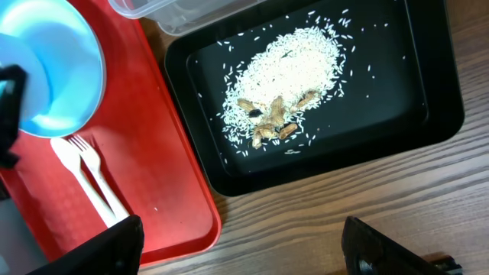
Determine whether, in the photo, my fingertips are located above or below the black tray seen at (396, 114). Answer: The fingertips appear below the black tray seen at (396, 114) in the photo.
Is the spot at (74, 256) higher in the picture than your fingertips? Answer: No.
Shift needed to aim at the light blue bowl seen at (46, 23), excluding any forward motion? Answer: Move the gripper 24.8 centimetres to the left and 7.3 centimetres up.
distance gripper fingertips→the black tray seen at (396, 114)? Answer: About 26.2 centimetres from the black tray seen at (396, 114).
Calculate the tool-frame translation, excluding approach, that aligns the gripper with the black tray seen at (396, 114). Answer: The in-plane displacement from the gripper axis to the black tray seen at (396, 114) amounts to 17.4 centimetres to the right and 2.2 centimetres down.
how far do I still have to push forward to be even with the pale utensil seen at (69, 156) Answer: Approximately 22.9 centimetres.
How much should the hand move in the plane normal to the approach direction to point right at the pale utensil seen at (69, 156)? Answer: The in-plane displacement from the gripper axis to the pale utensil seen at (69, 156) amounts to 24.5 centimetres to the left and 9.7 centimetres down.
